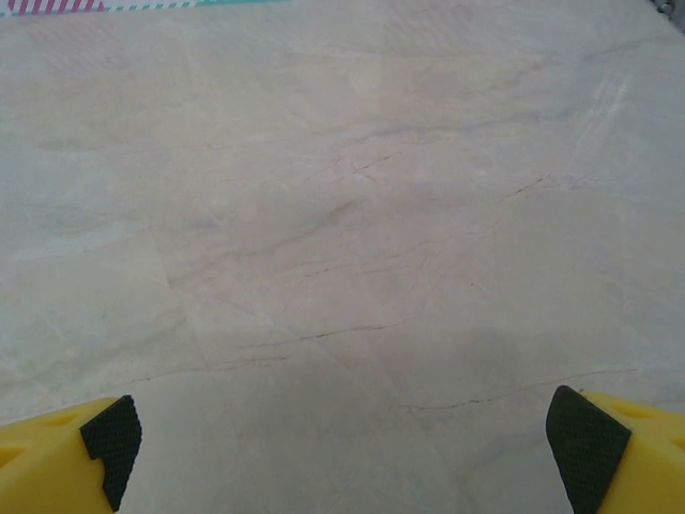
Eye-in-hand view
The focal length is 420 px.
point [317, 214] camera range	20.7cm.
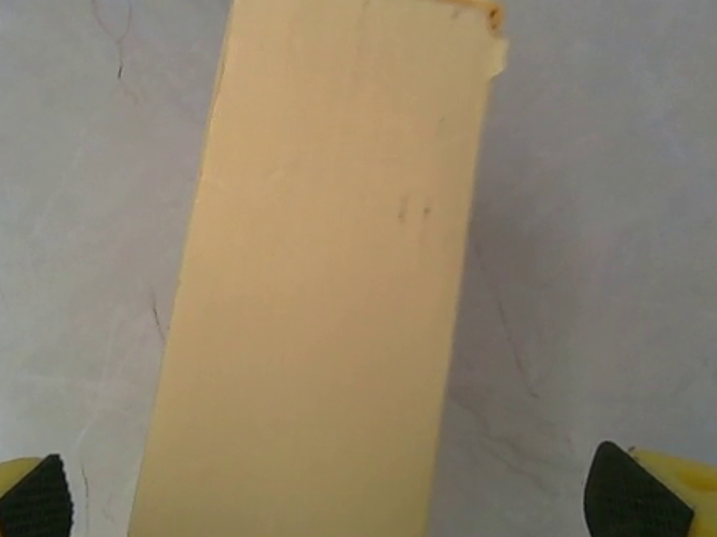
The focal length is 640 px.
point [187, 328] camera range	9.0cm.
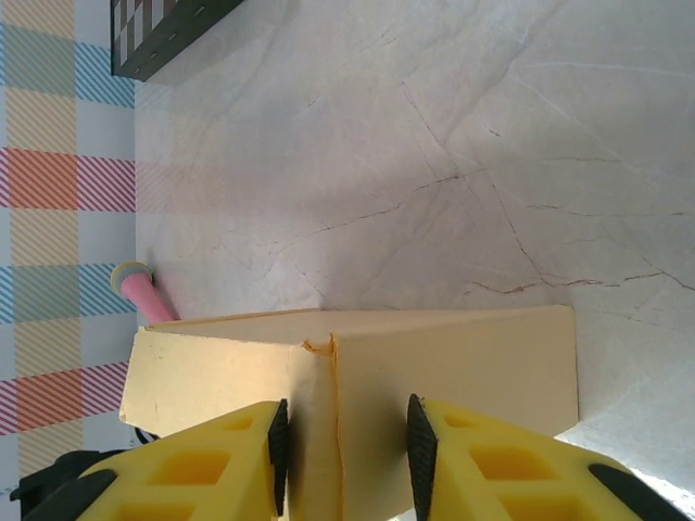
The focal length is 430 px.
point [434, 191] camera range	19.1cm.
